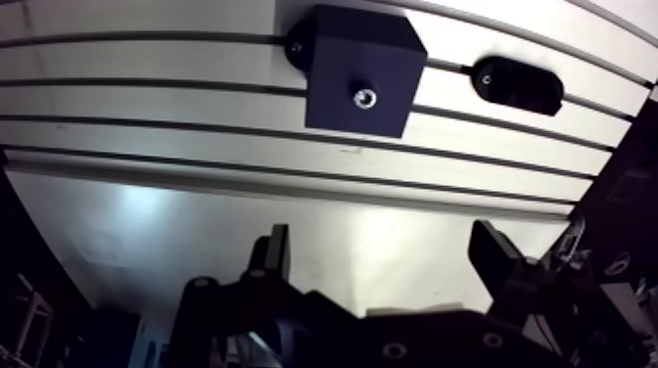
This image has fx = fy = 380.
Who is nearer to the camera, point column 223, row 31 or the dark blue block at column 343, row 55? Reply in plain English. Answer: When point column 223, row 31 and the dark blue block at column 343, row 55 are compared by distance to the camera, the closer is the dark blue block at column 343, row 55.
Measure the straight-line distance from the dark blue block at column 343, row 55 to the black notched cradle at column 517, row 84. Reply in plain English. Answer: The distance of the dark blue block at column 343, row 55 from the black notched cradle at column 517, row 84 is about 16.7 centimeters.
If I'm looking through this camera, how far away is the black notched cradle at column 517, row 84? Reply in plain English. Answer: The range from the camera to the black notched cradle at column 517, row 84 is 28.6 centimeters.
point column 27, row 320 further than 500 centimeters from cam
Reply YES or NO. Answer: NO
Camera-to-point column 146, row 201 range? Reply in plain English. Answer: From the viewpoint of this photo, point column 146, row 201 is 42.3 centimeters away.
